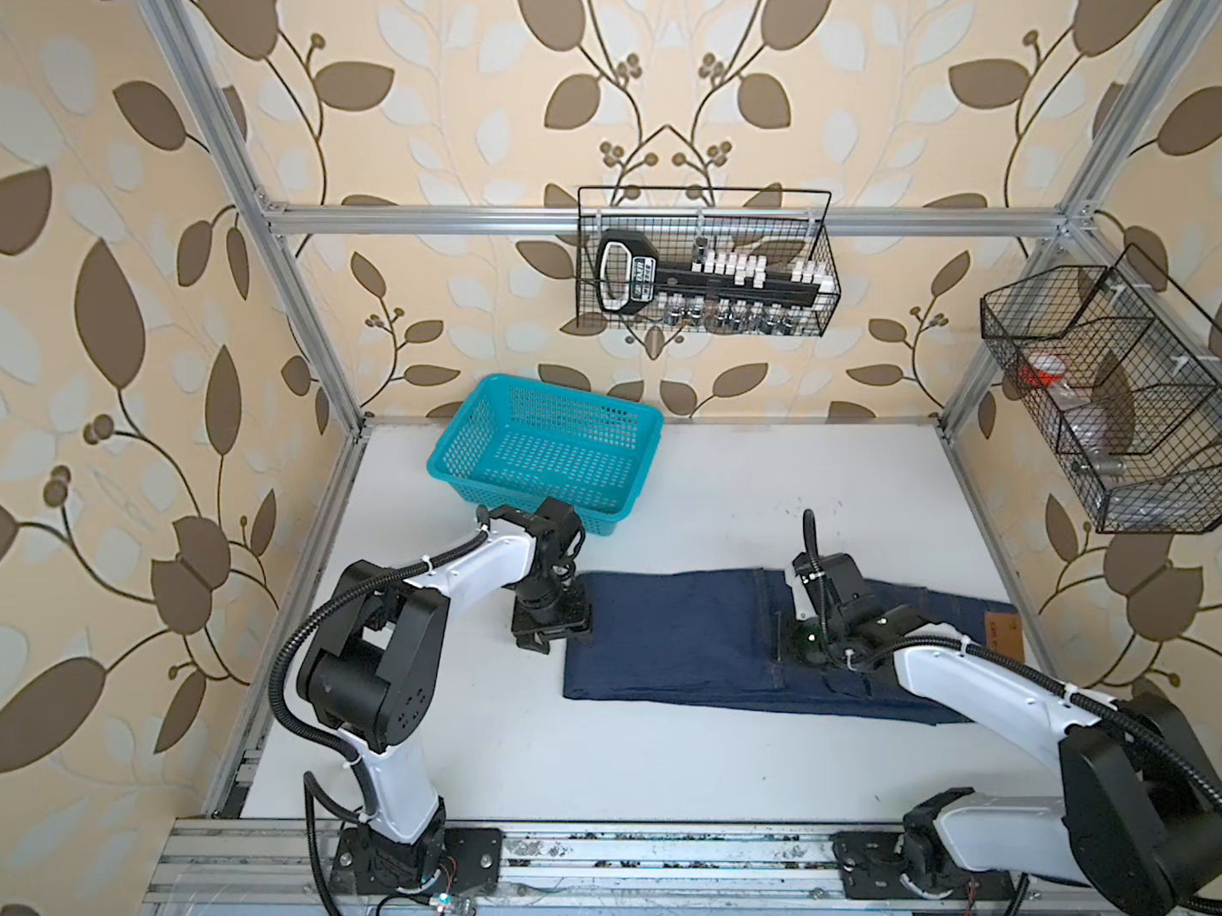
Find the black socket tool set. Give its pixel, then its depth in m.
(706, 289), 0.860 m
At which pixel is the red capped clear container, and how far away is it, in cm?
(1046, 369), 82.3 cm
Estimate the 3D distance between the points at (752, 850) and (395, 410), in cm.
97.9
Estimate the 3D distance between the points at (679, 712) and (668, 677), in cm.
5.0
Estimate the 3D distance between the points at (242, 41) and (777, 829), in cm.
119.0
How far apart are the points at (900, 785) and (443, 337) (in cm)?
99.1
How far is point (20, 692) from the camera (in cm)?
58.0
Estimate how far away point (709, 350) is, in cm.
114.0
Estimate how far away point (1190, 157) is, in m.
0.752
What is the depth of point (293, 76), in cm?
80.6
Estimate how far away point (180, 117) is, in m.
0.794
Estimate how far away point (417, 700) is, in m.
0.511
